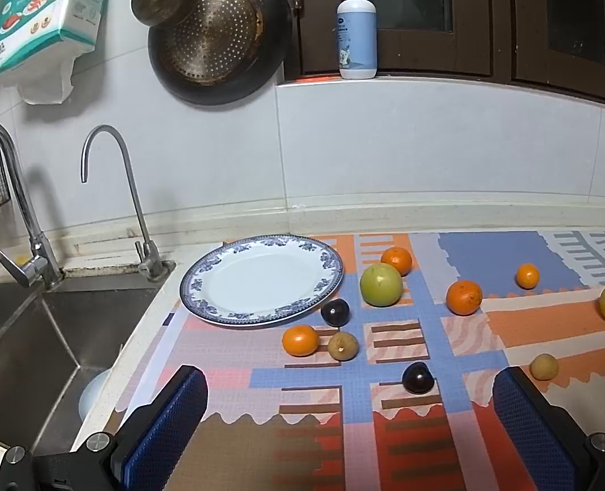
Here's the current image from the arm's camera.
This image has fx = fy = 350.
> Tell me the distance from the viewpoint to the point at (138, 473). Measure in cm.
roughly 6.1cm
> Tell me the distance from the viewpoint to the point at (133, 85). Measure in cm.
roughly 48.9cm
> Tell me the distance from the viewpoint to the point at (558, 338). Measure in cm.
roughly 28.8cm
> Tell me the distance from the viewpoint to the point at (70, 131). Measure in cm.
roughly 52.8cm
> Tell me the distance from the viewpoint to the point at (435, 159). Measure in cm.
roughly 51.6cm
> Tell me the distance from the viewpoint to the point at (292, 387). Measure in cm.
roughly 29.4cm
